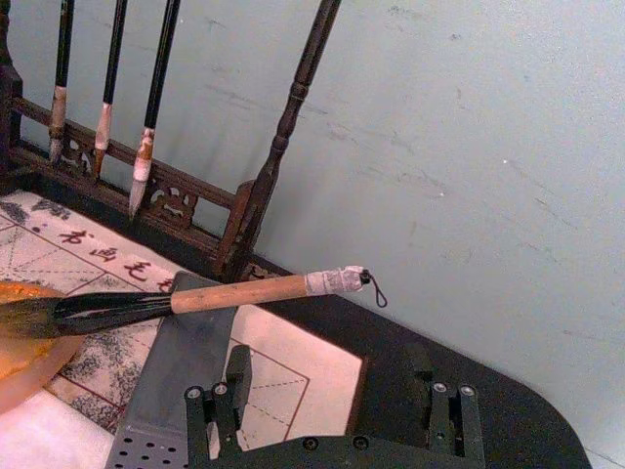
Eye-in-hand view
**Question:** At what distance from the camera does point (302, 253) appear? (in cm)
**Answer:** ~45 cm

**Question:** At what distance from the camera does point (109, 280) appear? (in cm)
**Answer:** ~33 cm

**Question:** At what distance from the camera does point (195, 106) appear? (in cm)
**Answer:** ~42 cm

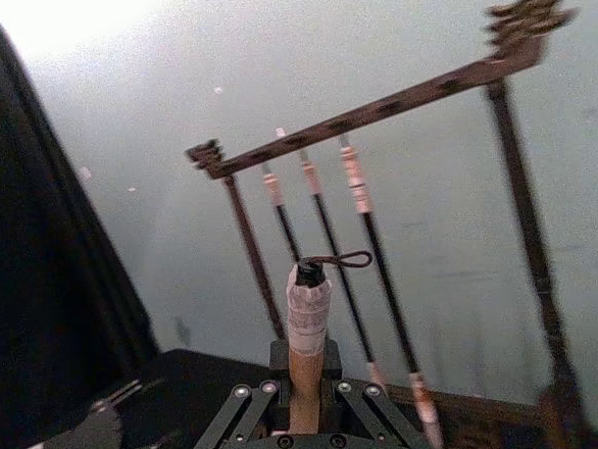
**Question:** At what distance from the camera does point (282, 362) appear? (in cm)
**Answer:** ~14 cm

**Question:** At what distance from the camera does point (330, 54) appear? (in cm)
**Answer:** ~41 cm

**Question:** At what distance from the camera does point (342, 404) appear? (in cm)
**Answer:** ~13 cm

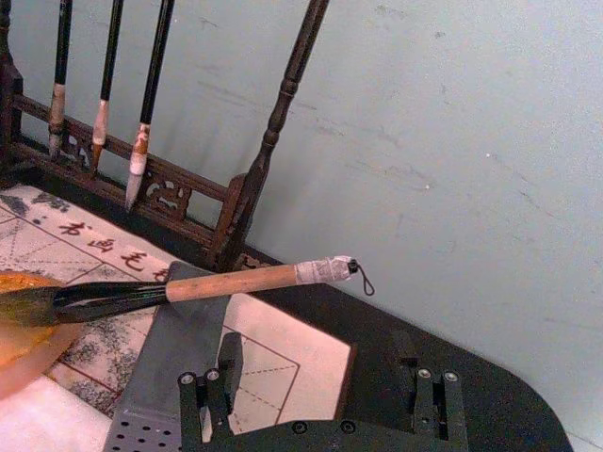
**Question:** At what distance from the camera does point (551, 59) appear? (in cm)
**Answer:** ~32 cm

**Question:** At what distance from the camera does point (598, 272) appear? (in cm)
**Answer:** ~37 cm

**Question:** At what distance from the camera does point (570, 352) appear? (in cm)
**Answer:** ~40 cm

